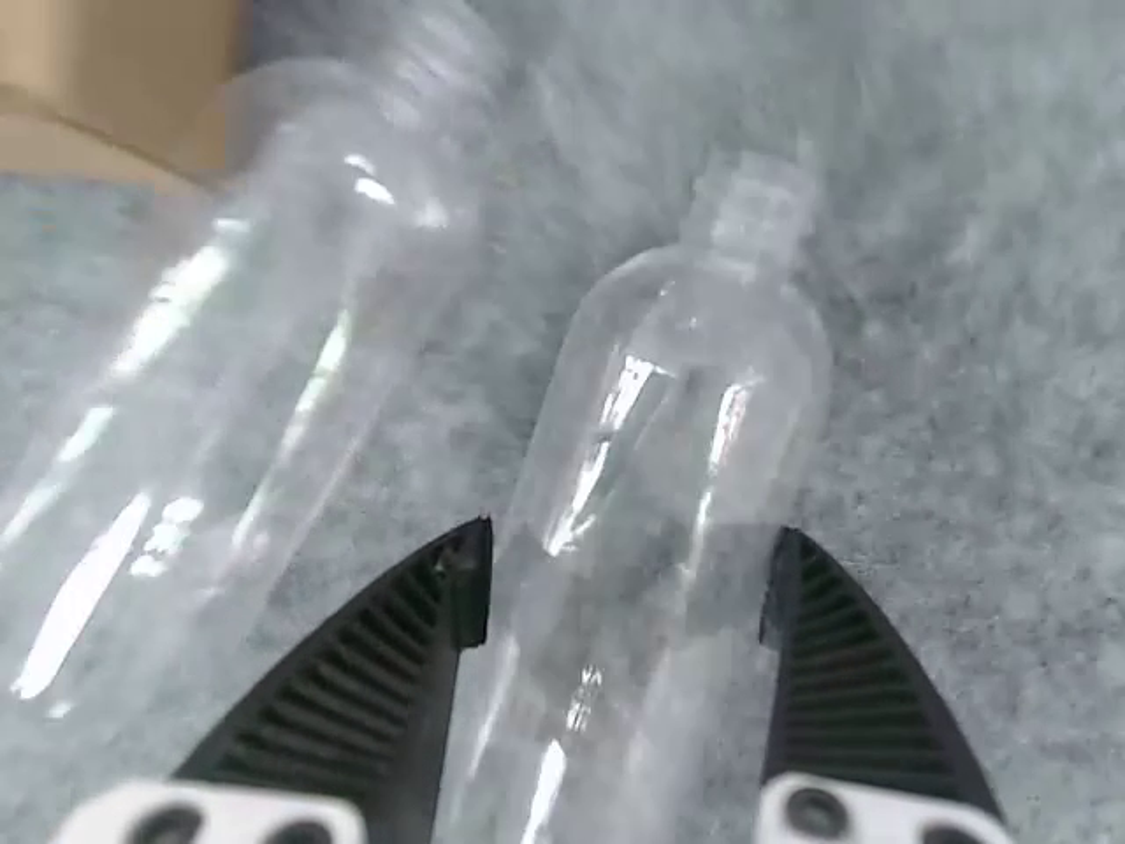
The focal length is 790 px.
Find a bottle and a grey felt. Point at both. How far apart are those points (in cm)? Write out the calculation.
Bottle: at (162, 502), depth: about 15.1 cm
Grey felt: at (958, 123), depth: about 15.1 cm
Offset across the image: about 16.7 cm
Depth offset = 15.1 - 15.1 = 0.0 cm
Total distance = sqrt(offset across the image^2 + depth offset^2) = sqrt(16.7^2 + 0.0^2) = 16.7 cm
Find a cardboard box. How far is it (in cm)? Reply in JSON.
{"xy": [108, 80], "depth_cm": 12.6}
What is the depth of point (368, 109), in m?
0.145
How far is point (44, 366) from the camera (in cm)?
14.8
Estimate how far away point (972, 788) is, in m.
0.079
